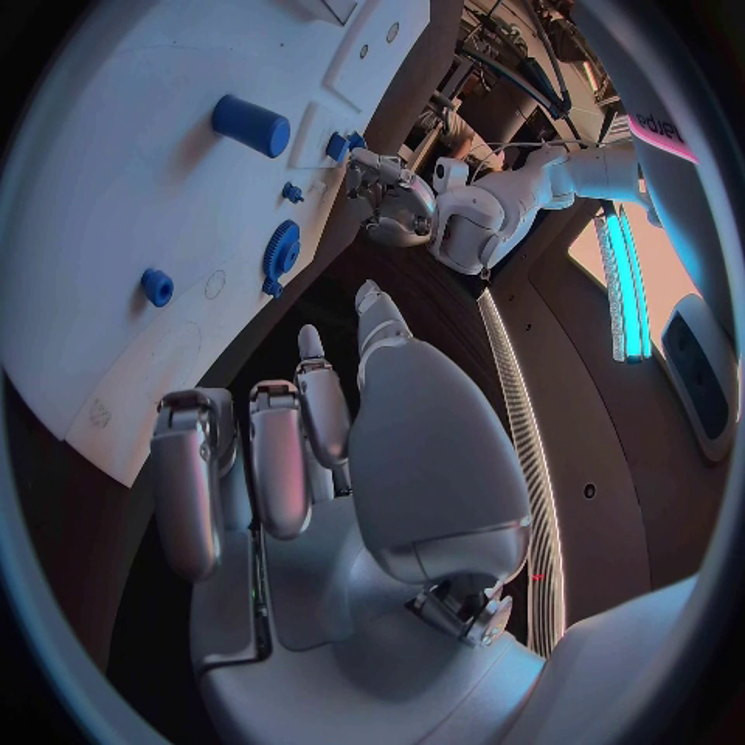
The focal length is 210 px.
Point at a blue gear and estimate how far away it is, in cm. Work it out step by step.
Location: (281, 253)
Edge pixels: (264, 291), (295, 222)
Apparent size = √((295 − 264)² + (291 − 222)²) = 76 px
Physical size ≈ 7.6 cm
Depth = focal length × physical size ÷ apparent size = 210 × 7.6 ÷ 76 = 21.0 cm
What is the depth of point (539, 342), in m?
1.554
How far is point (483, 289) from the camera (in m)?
2.438
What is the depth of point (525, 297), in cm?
183.2
